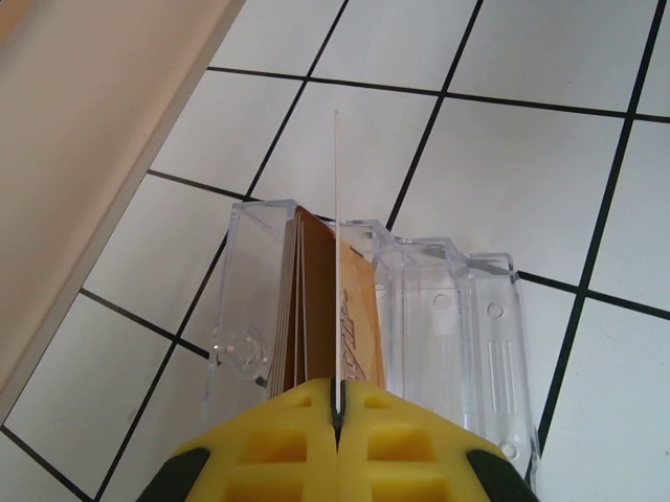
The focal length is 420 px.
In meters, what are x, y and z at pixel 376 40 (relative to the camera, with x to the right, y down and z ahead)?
(0.030, -0.150, 0.289)

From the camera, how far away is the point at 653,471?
6.30 inches

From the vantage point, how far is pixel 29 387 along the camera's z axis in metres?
0.28

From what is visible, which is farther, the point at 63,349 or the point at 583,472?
the point at 63,349

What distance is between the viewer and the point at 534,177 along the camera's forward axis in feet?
0.71

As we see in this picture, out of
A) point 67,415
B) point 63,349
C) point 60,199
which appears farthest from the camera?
point 60,199

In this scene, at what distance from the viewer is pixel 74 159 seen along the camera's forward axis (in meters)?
0.30

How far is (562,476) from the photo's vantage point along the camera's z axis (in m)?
0.17

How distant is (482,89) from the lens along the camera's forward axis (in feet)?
0.81

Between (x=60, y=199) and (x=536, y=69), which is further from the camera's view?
(x=60, y=199)

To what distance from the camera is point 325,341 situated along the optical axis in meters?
0.13

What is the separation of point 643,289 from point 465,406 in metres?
0.10

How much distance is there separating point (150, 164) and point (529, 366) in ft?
0.95

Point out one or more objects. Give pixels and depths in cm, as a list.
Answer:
- tray (461, 315): 20.2 cm

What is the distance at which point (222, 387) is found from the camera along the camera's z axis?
0.433 feet

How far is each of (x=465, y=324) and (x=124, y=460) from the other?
0.673 feet

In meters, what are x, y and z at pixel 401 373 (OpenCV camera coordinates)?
(0.033, 0.058, 0.198)

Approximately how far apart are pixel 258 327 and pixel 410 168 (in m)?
0.14
